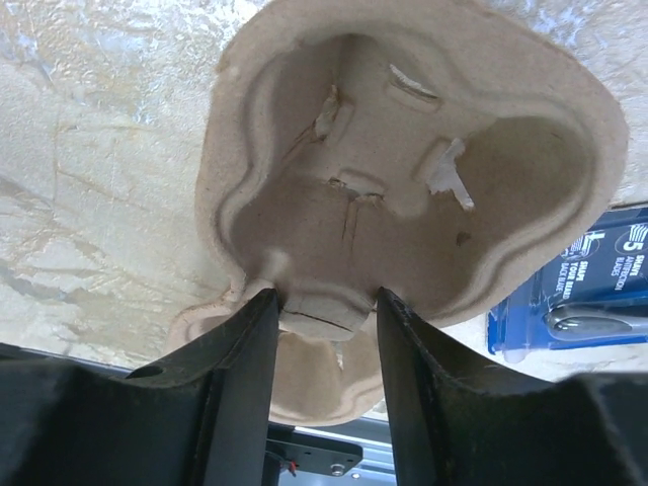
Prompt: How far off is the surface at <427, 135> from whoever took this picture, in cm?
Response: About 13.5 cm.

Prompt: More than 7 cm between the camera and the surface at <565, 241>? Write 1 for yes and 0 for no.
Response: 1

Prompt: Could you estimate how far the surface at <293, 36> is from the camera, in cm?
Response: About 7.4 cm.

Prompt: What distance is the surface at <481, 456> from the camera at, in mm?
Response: About 56 mm.

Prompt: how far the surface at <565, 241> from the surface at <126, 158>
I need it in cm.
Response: About 15.6 cm.

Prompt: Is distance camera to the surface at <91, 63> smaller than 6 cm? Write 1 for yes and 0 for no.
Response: 0

